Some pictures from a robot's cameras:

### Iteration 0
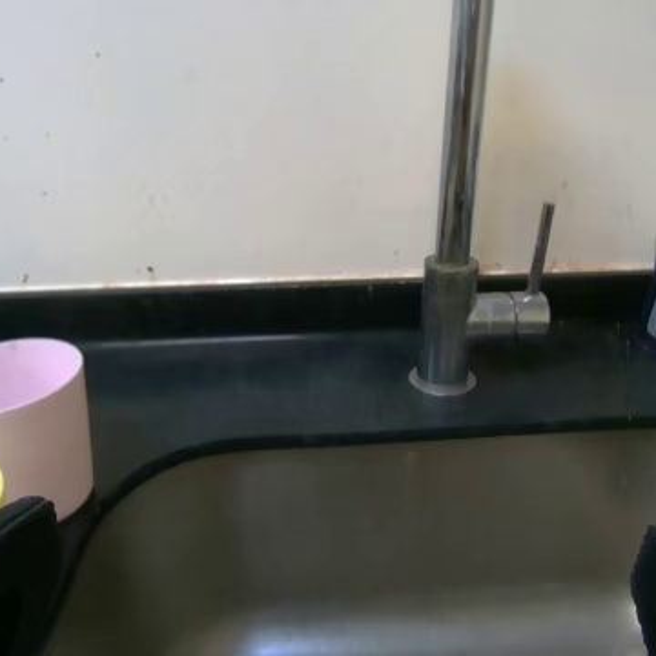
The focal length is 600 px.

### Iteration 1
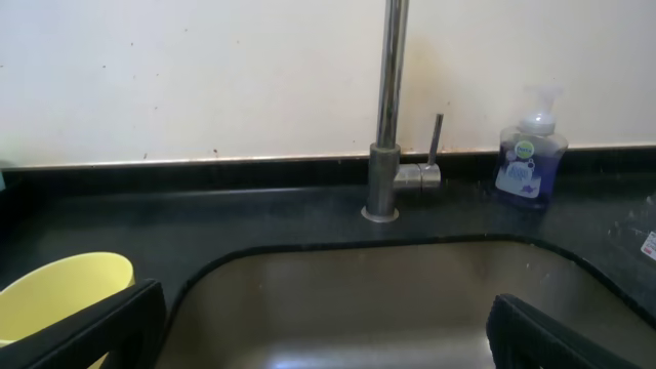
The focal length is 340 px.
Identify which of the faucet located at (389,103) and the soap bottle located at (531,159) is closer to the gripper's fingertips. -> faucet
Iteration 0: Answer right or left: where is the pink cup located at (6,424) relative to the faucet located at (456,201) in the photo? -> left
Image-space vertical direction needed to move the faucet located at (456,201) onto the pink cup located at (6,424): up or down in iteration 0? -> down
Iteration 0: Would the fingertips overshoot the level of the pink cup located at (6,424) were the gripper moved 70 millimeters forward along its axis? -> No
